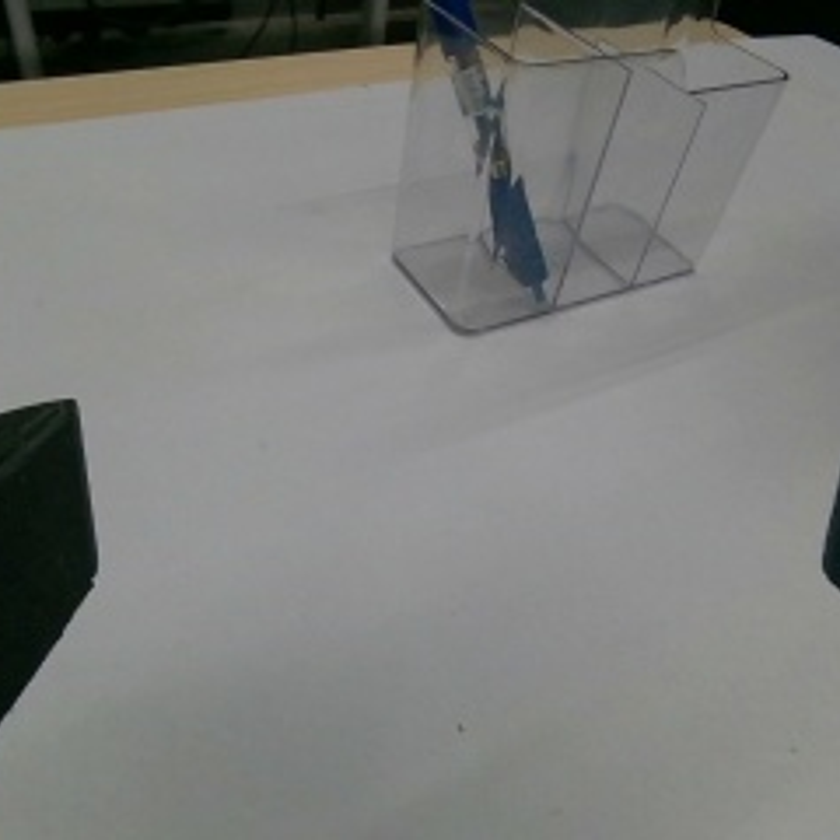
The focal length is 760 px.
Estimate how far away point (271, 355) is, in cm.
26.7
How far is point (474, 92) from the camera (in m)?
0.234
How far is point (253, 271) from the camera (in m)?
0.300
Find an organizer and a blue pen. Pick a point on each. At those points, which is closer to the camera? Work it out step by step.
Organizer: pixel (593, 106), depth ≈ 23.6 cm
Blue pen: pixel (516, 236), depth ≈ 26.3 cm
Compare the depths: 23.6 < 26.3
Closer to the camera: organizer
